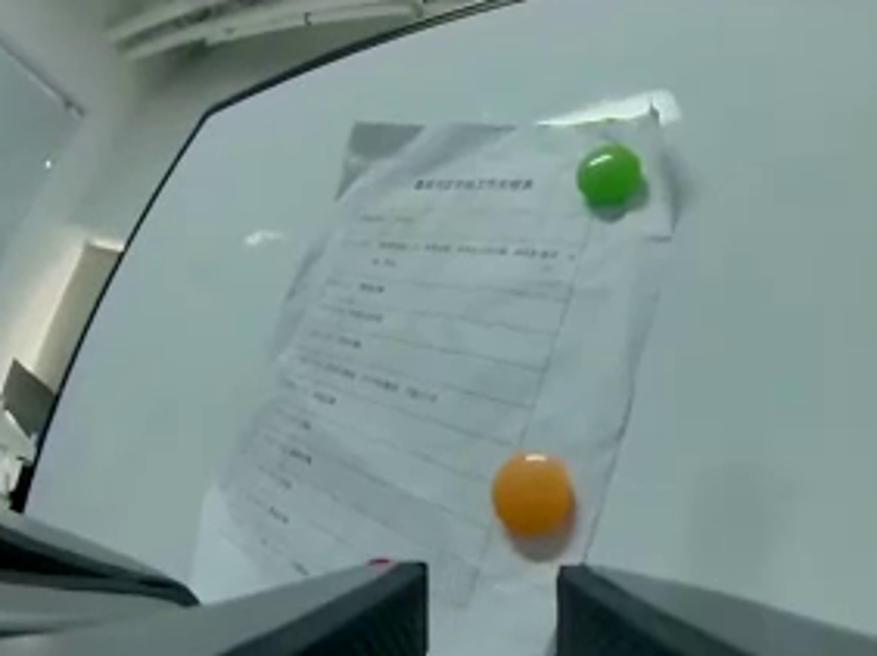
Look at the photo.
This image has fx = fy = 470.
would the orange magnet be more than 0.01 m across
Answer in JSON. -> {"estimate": true}
